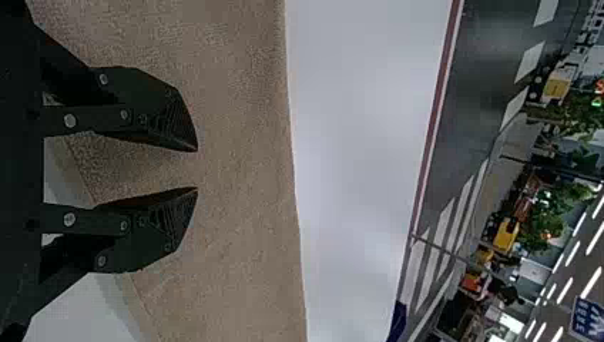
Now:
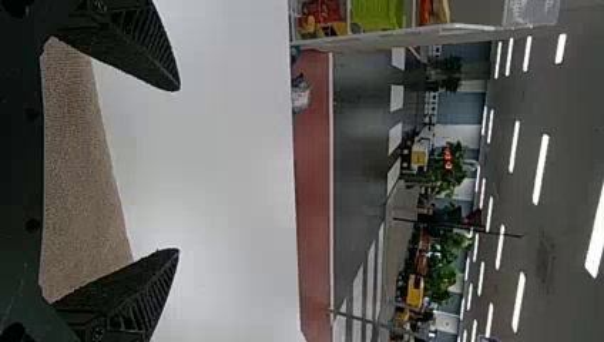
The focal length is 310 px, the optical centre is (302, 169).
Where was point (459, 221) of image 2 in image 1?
[589, 171]
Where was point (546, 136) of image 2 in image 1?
out of view
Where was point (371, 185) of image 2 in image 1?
[483, 116]
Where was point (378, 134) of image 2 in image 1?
[509, 56]
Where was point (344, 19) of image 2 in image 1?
out of view
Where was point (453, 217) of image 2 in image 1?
[584, 165]
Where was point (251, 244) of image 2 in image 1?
[380, 174]
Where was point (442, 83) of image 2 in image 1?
out of view
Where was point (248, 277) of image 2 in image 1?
[373, 204]
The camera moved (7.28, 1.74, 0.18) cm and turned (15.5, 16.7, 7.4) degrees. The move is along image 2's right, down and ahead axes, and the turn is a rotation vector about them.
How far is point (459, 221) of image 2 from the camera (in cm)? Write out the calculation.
Match in image 1: (589, 171)
Lens distortion: small
Corrected for the turn = (589, 171) rotated by (-15.5, -16.7, -7.4) degrees = (461, 223)
Shift in x = 461 − 459 = 2 px, too small to triangulate
Estimated depth ≈ 640.1 cm
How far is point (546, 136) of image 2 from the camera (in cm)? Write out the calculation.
Match in image 1: out of view, so can't triangulate
Estimated depth ≈ 532.0 cm
